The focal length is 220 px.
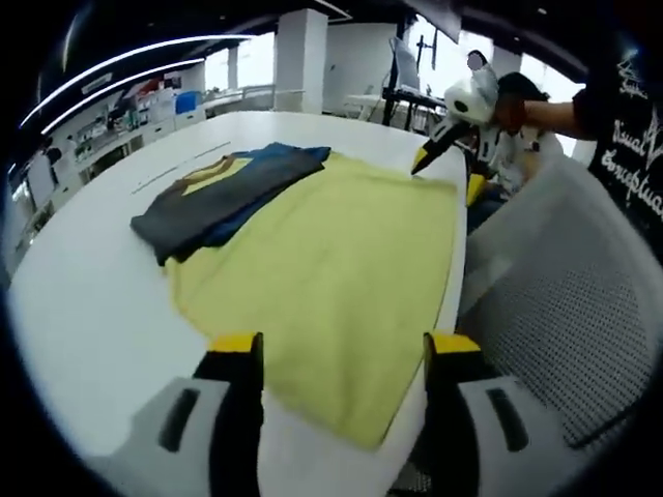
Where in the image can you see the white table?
[93, 289]

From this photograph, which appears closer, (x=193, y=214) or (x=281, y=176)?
(x=193, y=214)

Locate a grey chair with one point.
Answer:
(559, 300)

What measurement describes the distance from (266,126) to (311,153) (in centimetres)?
36.0

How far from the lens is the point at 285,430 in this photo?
0.096m

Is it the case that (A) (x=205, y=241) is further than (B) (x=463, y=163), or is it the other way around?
(B) (x=463, y=163)

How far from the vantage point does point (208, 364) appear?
2.78 inches

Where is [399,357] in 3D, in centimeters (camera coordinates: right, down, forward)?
(4.2, 8.1, 14.0)

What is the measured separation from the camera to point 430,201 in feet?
0.989

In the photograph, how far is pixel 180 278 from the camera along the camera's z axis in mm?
169

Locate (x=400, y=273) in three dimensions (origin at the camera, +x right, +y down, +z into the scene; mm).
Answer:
(55, 26, 198)

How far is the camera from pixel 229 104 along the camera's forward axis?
7.138 feet

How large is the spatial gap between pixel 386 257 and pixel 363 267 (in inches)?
1.13

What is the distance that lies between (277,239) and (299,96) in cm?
424.0

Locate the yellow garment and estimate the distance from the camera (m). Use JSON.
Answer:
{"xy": [327, 259], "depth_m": 0.206}

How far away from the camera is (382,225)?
0.251m

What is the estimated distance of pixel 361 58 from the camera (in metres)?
3.517

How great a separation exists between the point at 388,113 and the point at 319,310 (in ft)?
3.247

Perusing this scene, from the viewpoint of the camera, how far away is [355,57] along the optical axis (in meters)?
3.536

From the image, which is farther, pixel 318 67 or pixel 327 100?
pixel 327 100
